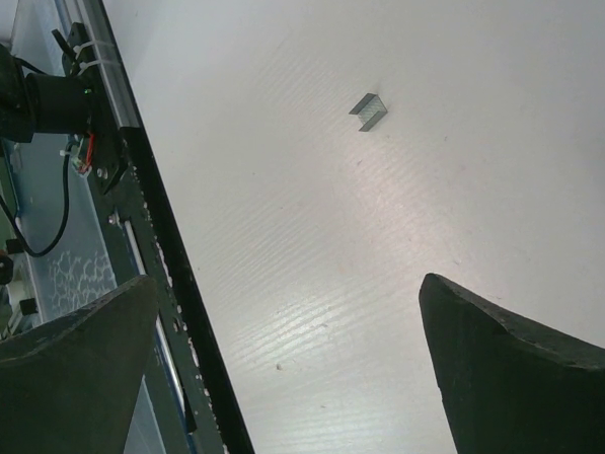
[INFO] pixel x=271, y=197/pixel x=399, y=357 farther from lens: Pixel x=271, y=197
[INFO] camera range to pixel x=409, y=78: 22.4 cm
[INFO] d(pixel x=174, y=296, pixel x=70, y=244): 28.7 cm
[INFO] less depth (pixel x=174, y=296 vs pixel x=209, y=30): Pixel x=209, y=30
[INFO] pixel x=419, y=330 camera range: 23.4 cm
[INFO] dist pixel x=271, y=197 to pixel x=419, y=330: 13.6 cm
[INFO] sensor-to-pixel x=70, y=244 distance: 61.0 cm
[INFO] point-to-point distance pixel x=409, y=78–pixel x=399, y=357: 15.0 cm
